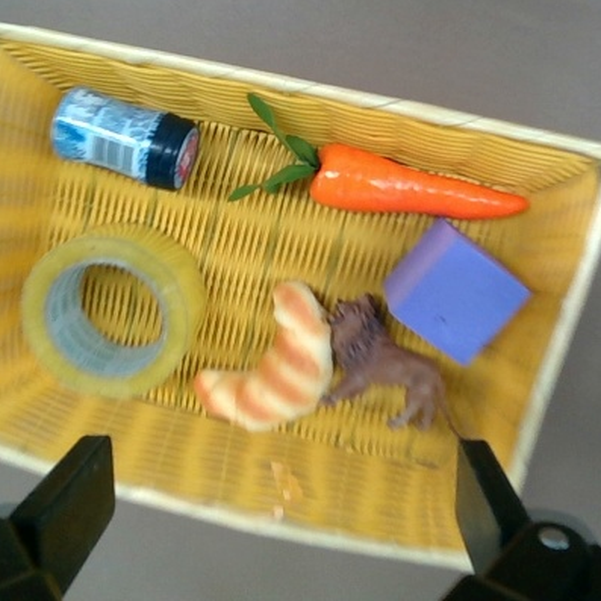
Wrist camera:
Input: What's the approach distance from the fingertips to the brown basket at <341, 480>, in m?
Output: The forward distance from the fingertips along the gripper's axis to the brown basket at <341, 480> is 0.242 m.
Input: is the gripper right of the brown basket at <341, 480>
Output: no
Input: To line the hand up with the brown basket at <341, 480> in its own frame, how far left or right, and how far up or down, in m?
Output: To center the brown basket at <341, 480> on the tool axis, the gripper moves 0.022 m right and 0.142 m down.
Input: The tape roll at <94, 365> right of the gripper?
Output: no
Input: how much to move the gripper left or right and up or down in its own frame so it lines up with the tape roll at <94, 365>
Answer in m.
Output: To line the gripper up with the tape roll at <94, 365> in its own frame, it should move 0.147 m left and 0.053 m down.
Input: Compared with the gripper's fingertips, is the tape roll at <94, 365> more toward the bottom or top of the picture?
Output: The tape roll at <94, 365> is closer to the top edge than the gripper's fingertips.
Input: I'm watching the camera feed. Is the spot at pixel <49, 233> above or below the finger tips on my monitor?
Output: In the picture, the spot at pixel <49, 233> is above the finger tips.
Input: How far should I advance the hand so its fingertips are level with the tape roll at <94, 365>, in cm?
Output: Projected onto the approach axis, the distance from the fingertips to the tape roll at <94, 365> comes to 23.2 cm.
